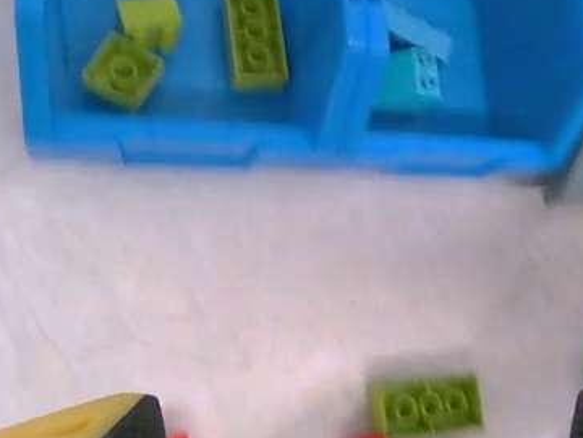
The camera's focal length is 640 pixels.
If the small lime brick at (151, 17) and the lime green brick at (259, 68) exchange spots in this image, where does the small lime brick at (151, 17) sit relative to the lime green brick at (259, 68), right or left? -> right
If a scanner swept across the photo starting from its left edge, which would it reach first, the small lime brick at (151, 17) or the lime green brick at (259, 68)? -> the small lime brick
